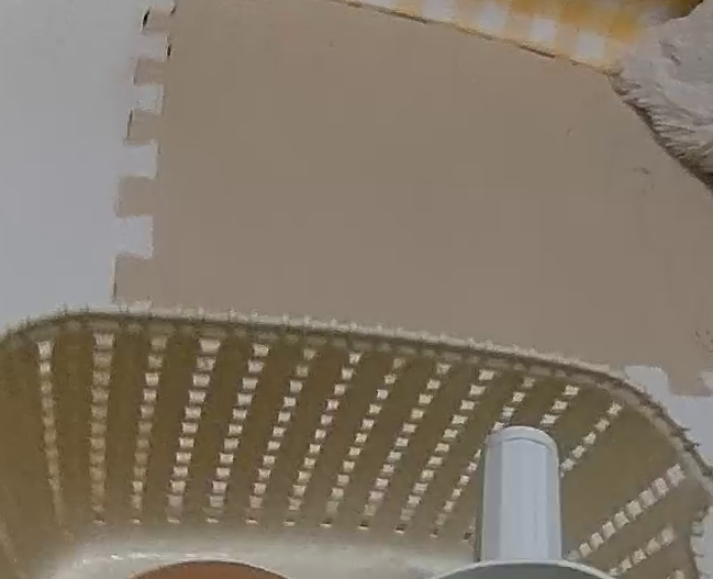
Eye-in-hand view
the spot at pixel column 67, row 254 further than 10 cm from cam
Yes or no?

Yes

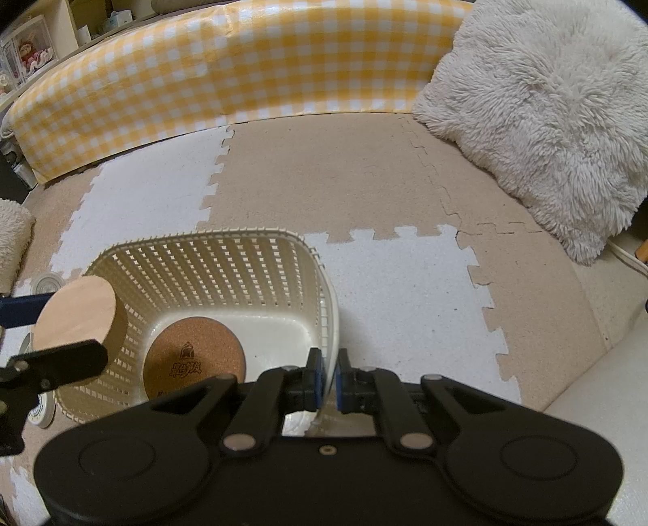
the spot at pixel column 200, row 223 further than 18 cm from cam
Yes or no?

Yes

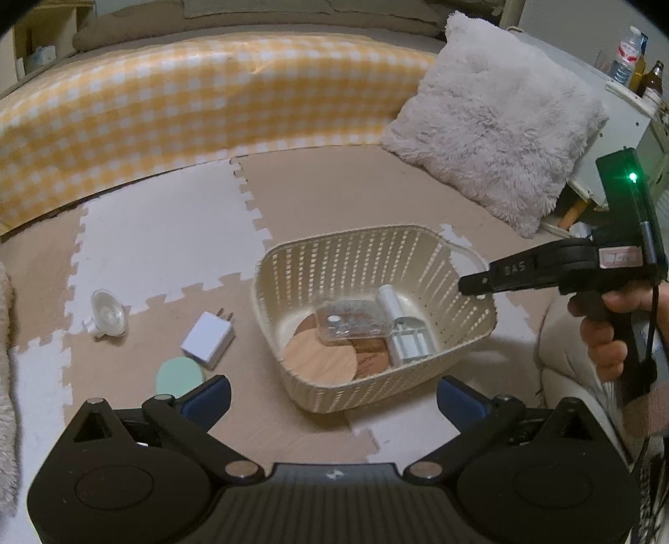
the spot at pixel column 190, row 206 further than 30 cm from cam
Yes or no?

Yes

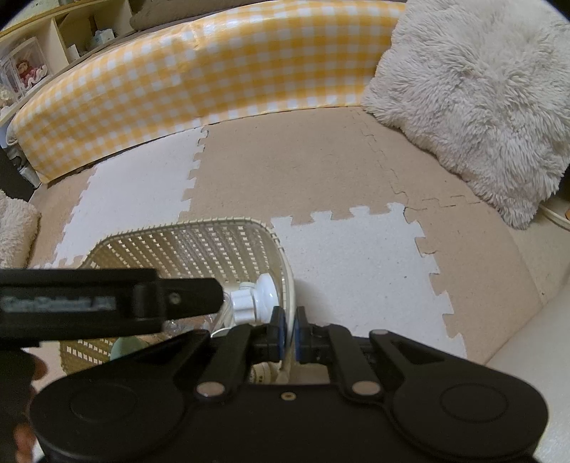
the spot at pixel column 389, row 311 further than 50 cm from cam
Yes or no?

No

